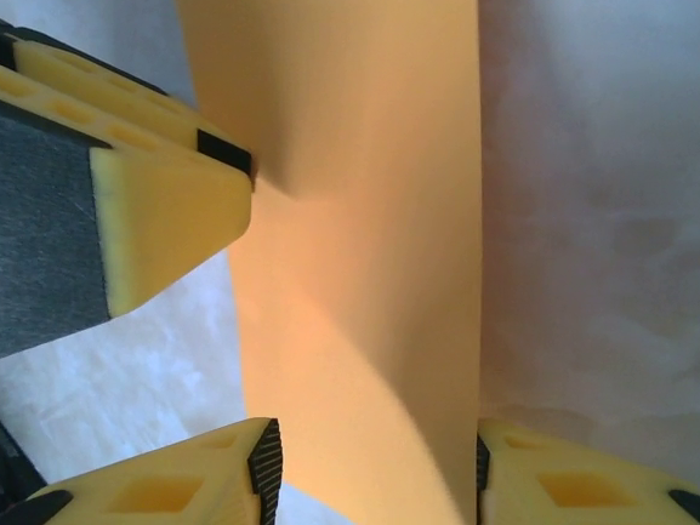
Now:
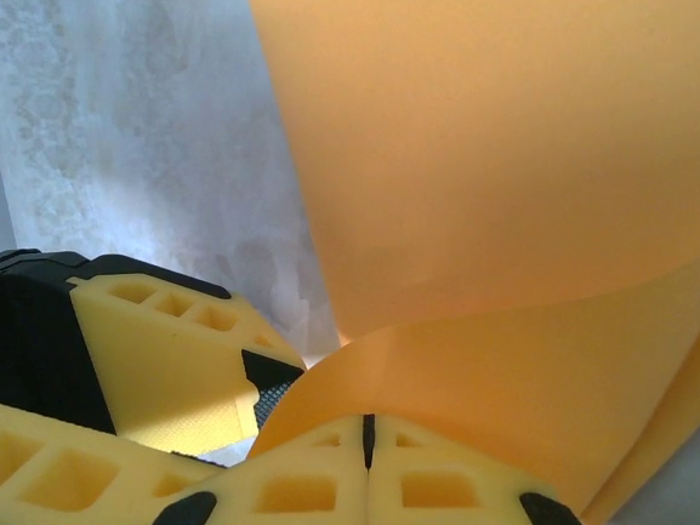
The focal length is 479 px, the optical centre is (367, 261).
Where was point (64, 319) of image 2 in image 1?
out of view
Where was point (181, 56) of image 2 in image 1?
out of view
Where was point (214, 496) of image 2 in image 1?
on the gripper
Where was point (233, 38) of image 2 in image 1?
out of view
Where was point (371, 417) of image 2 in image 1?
on the gripper
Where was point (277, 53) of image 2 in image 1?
out of view
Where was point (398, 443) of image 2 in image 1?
on the gripper
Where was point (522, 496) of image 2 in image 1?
on the gripper
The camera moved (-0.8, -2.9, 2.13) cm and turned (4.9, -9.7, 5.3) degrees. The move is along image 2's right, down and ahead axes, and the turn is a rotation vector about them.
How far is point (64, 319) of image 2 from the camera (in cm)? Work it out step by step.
Same point in image 1: out of view, so can't triangulate
Depth by eye ≈ 11.9 cm
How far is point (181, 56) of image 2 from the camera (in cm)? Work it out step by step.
Same point in image 1: out of view, so can't triangulate
Depth by eye ≈ 16.2 cm
